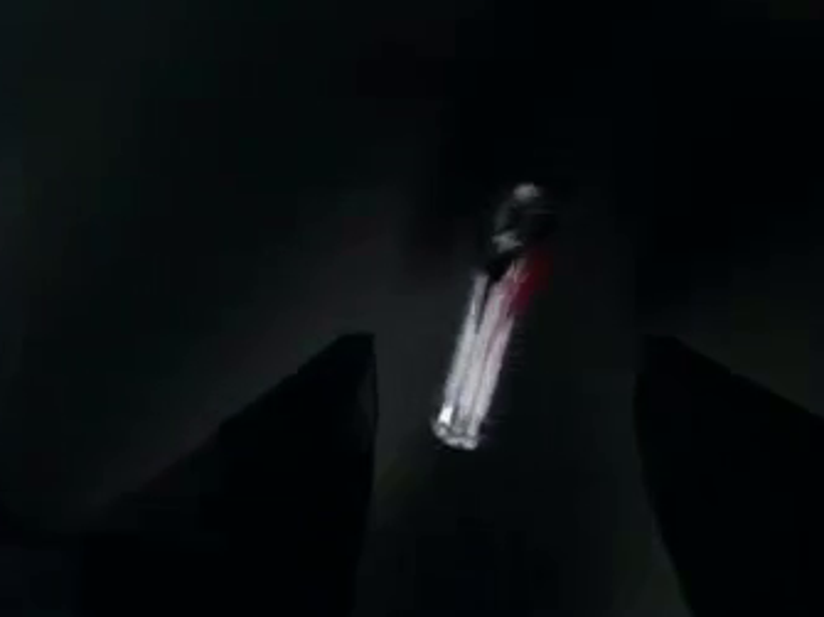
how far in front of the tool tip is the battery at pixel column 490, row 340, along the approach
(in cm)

approximately 1.4cm

